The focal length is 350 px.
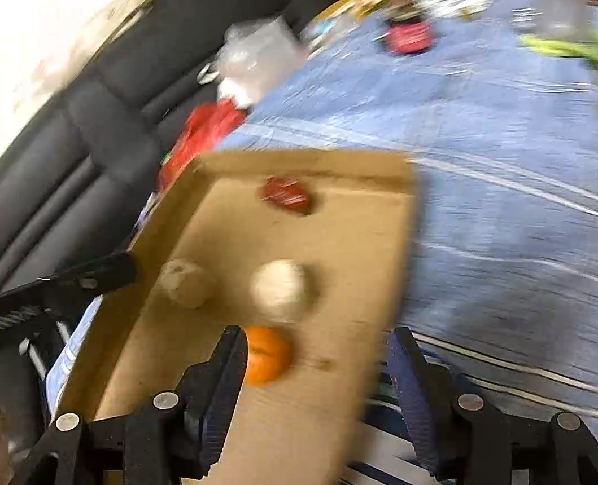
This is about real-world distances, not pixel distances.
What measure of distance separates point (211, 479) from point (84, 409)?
12.7 cm

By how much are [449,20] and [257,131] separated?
1.045 ft

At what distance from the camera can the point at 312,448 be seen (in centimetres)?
17.1

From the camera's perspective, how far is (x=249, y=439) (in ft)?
0.60

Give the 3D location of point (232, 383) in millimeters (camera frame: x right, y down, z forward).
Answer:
(-19, 40, 92)

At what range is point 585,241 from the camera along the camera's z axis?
169 millimetres

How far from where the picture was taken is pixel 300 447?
6.82 inches

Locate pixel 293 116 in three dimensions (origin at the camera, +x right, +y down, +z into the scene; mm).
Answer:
(-7, -131, 345)

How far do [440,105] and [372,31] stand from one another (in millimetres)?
226

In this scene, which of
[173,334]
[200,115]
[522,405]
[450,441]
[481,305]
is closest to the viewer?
[450,441]

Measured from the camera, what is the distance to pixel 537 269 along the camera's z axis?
0.17 m

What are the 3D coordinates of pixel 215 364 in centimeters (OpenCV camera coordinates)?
(-2.4, 3.5, 9.2)

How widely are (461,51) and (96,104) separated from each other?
97.3 centimetres

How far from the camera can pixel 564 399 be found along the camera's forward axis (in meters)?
0.13

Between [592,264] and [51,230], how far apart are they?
3.972 ft

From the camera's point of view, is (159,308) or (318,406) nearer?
(318,406)

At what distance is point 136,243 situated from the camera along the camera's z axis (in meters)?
0.27

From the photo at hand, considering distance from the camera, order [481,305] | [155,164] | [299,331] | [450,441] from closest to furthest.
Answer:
[450,441] < [481,305] < [299,331] < [155,164]

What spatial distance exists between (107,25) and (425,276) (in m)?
1.27

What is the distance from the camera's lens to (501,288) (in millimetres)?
172

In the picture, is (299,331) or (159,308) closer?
(299,331)

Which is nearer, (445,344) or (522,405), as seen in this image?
(522,405)

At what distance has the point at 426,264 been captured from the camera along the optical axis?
0.695 ft
